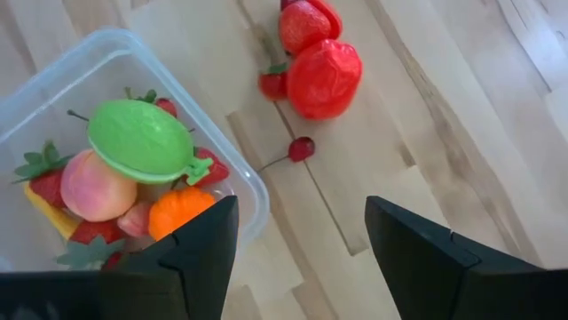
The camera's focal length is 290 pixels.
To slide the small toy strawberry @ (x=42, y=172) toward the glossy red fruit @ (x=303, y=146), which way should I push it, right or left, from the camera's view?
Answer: right
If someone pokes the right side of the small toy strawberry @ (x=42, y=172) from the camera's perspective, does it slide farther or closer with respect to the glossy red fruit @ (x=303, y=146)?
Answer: farther
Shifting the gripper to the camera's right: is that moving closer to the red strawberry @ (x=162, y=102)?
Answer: no
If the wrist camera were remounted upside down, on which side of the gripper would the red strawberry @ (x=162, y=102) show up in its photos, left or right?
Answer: right
